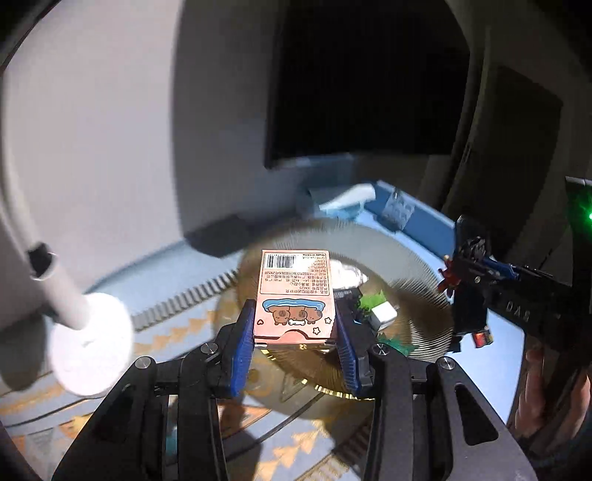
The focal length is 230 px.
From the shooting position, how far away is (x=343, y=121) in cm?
27.8

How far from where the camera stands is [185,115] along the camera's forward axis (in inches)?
9.26

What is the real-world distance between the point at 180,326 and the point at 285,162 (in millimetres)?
244

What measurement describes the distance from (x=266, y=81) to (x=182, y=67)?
13.2 cm

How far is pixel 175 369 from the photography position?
6.7cm

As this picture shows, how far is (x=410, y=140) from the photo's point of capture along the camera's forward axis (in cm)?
44.7

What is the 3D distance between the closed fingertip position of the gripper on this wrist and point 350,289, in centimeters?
20.5

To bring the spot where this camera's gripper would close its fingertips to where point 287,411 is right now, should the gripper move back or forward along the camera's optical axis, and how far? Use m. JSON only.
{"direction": "forward", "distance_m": 0.062}

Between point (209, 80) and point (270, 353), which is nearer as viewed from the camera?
point (270, 353)

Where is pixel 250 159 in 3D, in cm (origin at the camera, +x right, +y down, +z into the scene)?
(-6.9, -14.1, 34.5)

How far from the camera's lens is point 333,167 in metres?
0.493

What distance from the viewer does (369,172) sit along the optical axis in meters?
0.614

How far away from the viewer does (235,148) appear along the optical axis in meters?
0.316

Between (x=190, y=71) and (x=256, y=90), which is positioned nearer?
(x=190, y=71)

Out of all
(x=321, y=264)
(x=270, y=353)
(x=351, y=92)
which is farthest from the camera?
(x=351, y=92)

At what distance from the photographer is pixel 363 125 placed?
308 mm

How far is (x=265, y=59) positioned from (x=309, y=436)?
18.80 inches

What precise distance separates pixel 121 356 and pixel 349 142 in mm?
423

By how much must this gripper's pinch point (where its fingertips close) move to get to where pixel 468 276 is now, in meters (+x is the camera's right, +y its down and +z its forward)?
(0.155, -0.009, 0.024)

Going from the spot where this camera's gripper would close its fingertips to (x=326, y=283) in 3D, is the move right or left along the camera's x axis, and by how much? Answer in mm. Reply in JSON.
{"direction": "right", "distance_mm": 18}

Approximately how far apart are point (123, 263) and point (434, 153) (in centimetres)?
88.7

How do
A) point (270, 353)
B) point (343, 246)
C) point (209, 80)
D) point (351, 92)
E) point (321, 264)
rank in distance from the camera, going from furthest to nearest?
point (343, 246) → point (351, 92) → point (209, 80) → point (270, 353) → point (321, 264)

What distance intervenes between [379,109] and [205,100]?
0.271 meters

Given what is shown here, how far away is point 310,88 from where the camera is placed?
21.3 centimetres

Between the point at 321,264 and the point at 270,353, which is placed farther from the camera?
the point at 270,353

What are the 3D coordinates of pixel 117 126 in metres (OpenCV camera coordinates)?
(-0.208, -0.143, 0.181)

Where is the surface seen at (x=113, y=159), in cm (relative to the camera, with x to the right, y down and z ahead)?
(-22.1, -10.7, 20.0)
